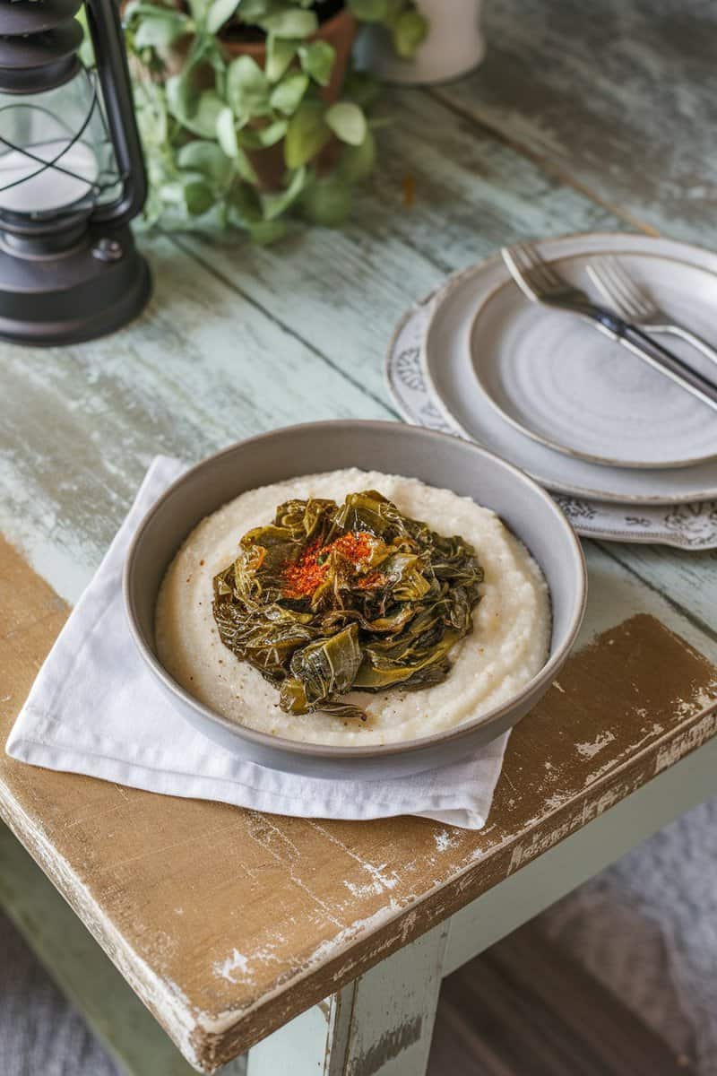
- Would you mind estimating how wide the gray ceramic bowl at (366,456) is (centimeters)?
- That'd be about 20.8 centimeters.
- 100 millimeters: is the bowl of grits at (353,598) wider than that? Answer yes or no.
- Yes.
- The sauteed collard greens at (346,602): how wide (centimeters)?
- It's about 11.2 centimeters across.
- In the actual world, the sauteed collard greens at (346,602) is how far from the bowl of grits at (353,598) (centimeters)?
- Best guess: 0.4 centimeters.
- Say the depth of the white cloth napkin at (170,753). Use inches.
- Close to 30.3 inches.
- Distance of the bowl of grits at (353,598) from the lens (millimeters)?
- 766 millimeters, roughly.
